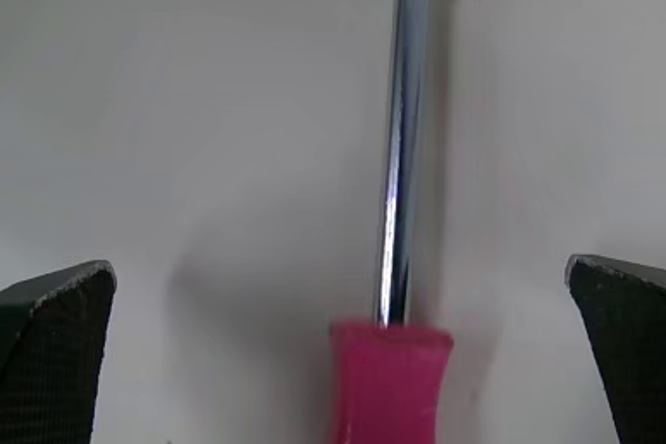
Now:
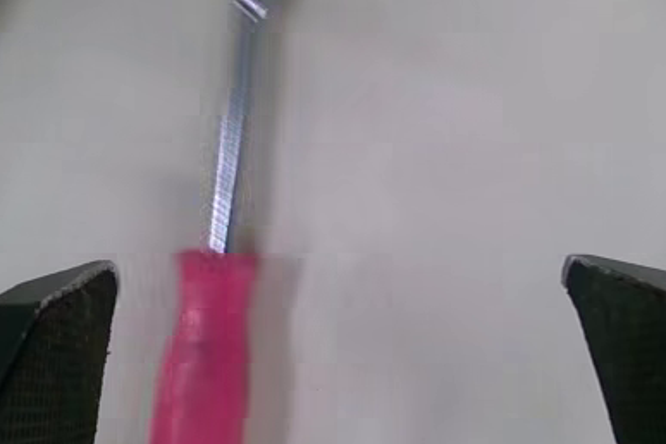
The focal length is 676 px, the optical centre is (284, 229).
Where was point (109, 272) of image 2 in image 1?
on the gripper
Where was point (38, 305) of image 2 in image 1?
on the gripper
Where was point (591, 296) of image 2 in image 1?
on the gripper
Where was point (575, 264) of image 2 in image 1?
on the gripper
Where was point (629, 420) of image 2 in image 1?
on the gripper
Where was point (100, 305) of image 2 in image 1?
on the gripper
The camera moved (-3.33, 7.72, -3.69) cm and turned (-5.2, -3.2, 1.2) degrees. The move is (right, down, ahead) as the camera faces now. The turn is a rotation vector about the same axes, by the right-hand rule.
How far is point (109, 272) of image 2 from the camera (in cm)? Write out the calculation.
In image 1: it moves with the camera, so can't triangulate
Estimated depth ≈ 10.0 cm
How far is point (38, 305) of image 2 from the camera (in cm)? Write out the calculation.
In image 1: it moves with the camera, so can't triangulate
Estimated depth ≈ 7.3 cm
